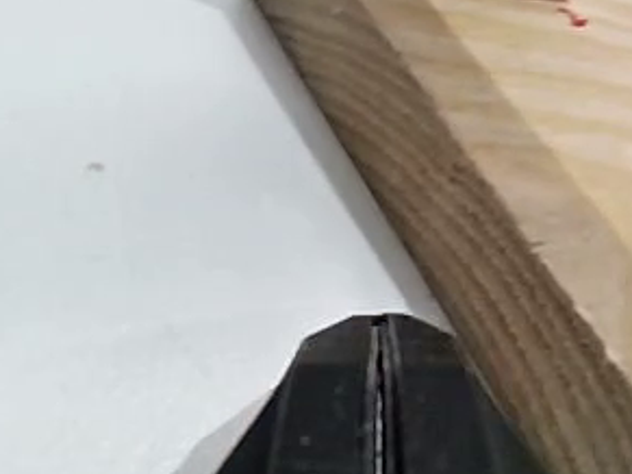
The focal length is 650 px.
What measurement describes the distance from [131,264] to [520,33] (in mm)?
95

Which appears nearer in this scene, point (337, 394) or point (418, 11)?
point (337, 394)

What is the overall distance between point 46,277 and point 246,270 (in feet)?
0.095

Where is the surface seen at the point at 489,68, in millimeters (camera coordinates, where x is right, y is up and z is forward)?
(34, 32, 129)

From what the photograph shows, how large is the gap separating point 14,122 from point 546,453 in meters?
0.100

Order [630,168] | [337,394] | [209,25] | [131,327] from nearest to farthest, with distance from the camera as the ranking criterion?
[337,394] → [131,327] → [630,168] → [209,25]

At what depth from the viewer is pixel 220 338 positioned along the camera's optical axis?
0.099 m

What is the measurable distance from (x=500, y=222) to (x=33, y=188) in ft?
0.235

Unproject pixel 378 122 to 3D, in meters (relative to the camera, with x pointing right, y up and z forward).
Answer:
(0.013, 0.022, 0.131)

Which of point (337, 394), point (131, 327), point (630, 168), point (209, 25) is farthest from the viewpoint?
point (209, 25)

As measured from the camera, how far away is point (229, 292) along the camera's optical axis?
0.345 feet

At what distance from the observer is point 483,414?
0.070m

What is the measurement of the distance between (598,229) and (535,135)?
0.022m

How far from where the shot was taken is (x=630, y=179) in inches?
4.60

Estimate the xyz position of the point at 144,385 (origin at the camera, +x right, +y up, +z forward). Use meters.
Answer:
(-0.023, -0.020, 0.091)

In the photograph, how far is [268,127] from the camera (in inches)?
5.25

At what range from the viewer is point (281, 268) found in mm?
111

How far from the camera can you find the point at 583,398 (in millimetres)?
94

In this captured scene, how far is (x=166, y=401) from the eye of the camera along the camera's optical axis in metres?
0.090

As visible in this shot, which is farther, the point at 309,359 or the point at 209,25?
the point at 209,25

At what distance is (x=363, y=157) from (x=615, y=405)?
0.226 ft

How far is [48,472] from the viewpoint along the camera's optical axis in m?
0.080

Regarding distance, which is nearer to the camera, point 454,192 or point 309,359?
point 309,359
